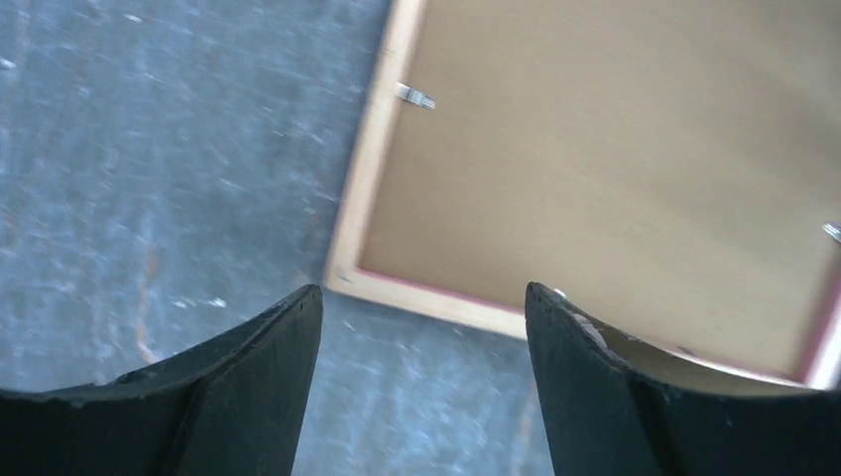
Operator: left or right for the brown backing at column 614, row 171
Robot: Hmm, right.
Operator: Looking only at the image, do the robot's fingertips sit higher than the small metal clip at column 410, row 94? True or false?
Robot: False.
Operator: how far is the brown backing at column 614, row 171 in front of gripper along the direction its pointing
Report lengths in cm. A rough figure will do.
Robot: 13 cm or so.
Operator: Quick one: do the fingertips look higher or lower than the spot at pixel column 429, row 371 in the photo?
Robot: In the photo, the fingertips appear higher than the spot at pixel column 429, row 371.
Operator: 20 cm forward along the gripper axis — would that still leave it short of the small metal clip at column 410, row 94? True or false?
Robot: false
